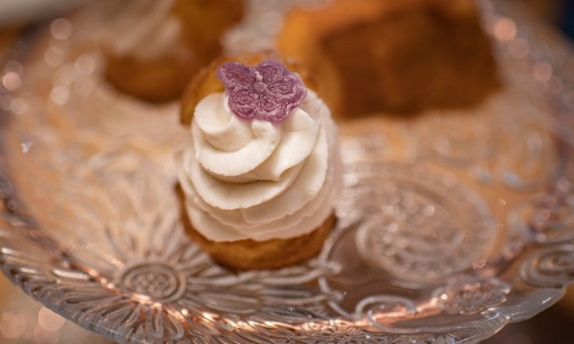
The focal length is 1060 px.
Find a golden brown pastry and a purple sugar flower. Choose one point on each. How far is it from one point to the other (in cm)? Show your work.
Golden brown pastry: pixel (258, 162), depth ≈ 27.7 cm
Purple sugar flower: pixel (261, 90), depth ≈ 28.1 cm
Offset in the image plane ≈ 1.9 cm
Depth offset = 28.1 - 27.7 = 0.4 cm
Total distance = √(offset in the image plane² + depth offset²) = √(1.9² + 0.4²) = 1.9 cm
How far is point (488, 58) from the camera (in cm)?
38.7
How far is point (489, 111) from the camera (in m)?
0.37
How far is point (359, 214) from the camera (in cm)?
32.3
